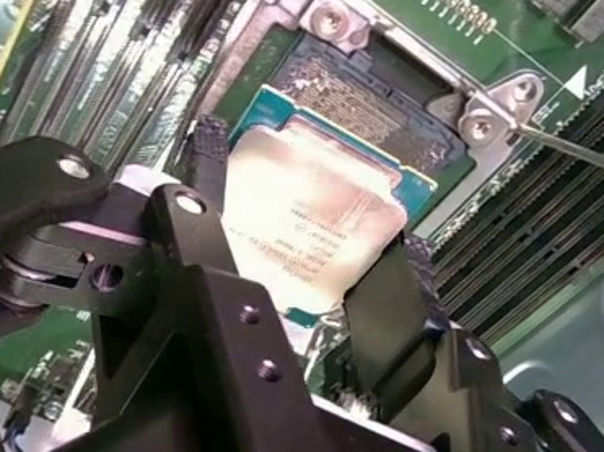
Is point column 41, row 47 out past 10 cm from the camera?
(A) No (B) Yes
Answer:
(B) Yes
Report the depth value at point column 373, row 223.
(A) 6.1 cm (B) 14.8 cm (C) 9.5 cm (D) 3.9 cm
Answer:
(B) 14.8 cm
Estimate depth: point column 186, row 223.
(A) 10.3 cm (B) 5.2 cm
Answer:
(A) 10.3 cm
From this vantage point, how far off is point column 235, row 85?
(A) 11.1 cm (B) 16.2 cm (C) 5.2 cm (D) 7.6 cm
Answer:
(B) 16.2 cm
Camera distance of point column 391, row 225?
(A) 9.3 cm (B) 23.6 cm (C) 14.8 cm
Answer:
(C) 14.8 cm
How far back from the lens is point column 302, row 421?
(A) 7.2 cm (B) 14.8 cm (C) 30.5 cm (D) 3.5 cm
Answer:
(A) 7.2 cm
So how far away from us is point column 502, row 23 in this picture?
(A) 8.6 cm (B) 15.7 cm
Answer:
(B) 15.7 cm
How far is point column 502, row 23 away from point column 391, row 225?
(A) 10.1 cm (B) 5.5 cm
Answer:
(B) 5.5 cm
